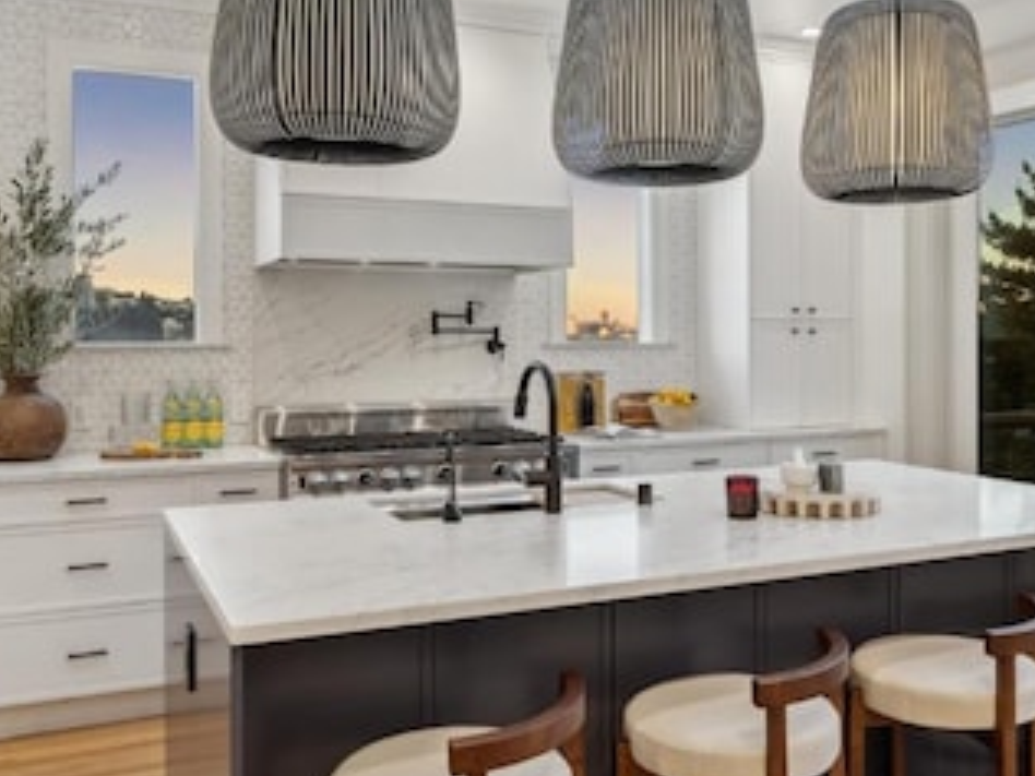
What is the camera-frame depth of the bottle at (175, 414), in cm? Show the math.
Edge pixels: (175, 386), (173, 449)
True size across the line of sight ≈ 25.1 cm
Size in pixels = √((175 - 173)² + (449 - 386)²) = 63 px
Focal length ≈ 1100 px
Depth = focal length · true size / size in pixels = 1100 · 25.1 / 63 = 438.3 cm
